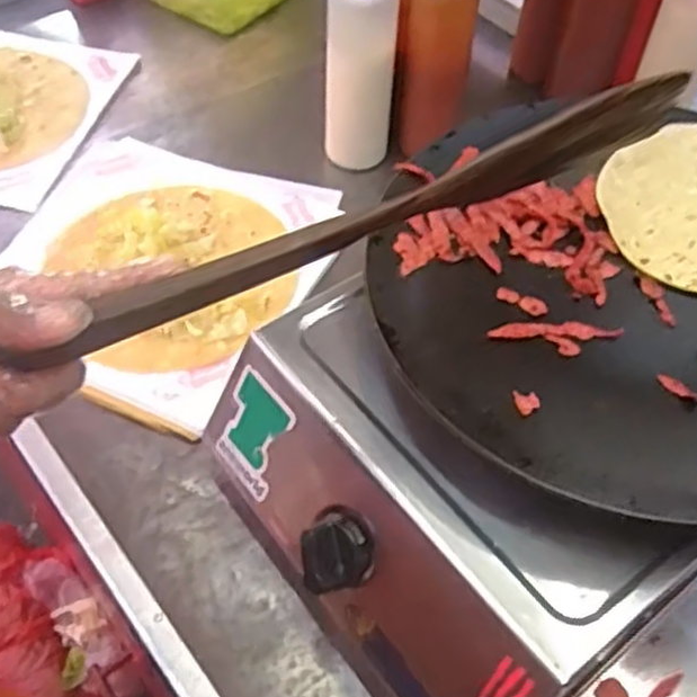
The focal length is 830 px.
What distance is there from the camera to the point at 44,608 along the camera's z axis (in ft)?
3.275

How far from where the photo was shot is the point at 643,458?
16.97 inches

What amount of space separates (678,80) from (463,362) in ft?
0.597

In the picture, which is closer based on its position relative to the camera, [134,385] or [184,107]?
[134,385]

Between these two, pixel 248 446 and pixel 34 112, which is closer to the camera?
pixel 248 446

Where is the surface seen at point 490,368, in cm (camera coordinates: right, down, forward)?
(8.1, 1.1, 46.7)

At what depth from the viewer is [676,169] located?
1.886ft

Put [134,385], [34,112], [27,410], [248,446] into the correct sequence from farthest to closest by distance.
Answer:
1. [34,112]
2. [134,385]
3. [248,446]
4. [27,410]

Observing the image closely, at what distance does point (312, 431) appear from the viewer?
50.4cm

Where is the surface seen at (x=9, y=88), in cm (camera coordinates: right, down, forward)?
(-35.1, -27.0, 86.2)

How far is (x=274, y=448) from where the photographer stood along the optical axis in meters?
0.523

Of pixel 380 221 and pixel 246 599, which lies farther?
pixel 246 599

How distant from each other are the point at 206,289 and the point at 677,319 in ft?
0.961

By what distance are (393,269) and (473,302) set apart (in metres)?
0.053

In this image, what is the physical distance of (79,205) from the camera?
0.757 m

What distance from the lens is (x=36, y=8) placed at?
0.964 meters

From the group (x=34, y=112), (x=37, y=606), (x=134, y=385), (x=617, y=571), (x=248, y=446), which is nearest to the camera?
(x=617, y=571)

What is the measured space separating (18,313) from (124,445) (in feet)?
0.904

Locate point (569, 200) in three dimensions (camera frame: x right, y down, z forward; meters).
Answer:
(0.150, -0.101, 0.560)

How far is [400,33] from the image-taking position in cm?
74.3

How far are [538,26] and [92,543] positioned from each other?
0.685 m

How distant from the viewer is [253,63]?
94.3cm

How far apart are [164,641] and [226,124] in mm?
548
